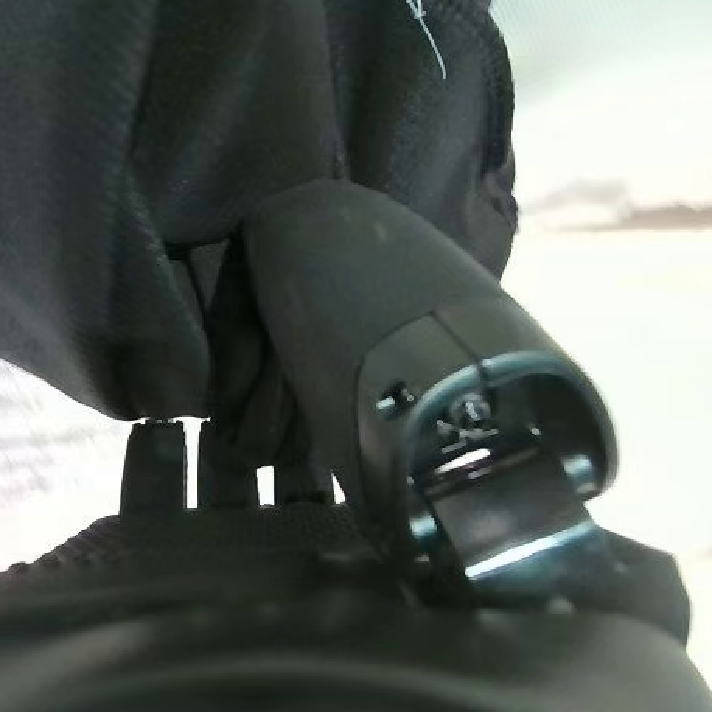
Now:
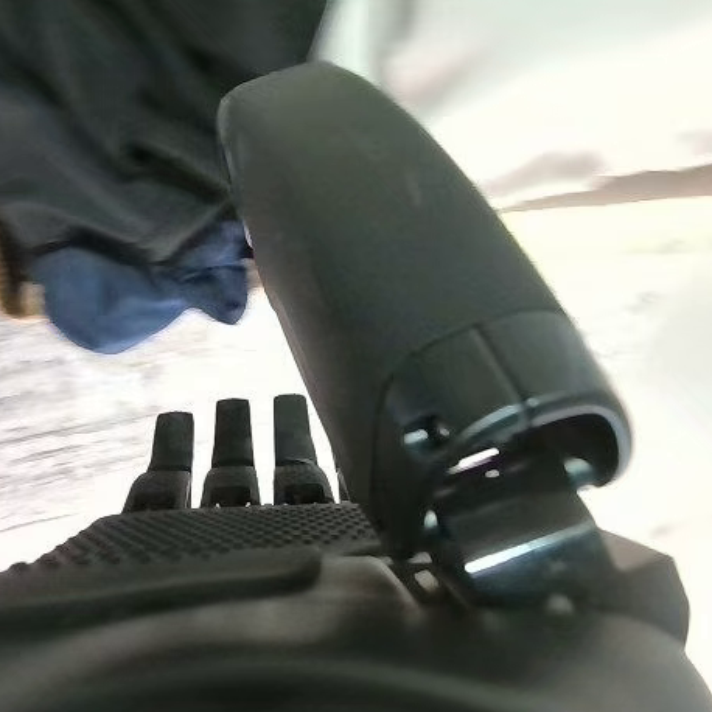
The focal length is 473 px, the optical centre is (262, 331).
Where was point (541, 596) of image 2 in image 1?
on the gripper
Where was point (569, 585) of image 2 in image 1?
on the gripper
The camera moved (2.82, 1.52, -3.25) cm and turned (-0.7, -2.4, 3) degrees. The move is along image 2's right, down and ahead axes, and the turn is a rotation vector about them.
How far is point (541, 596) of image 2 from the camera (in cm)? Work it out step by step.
Match in image 1: it moves with the camera, so can't triangulate
Depth ≈ 5.0 cm
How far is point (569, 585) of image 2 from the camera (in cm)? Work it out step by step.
Match in image 1: it moves with the camera, so can't triangulate
Depth ≈ 5.0 cm
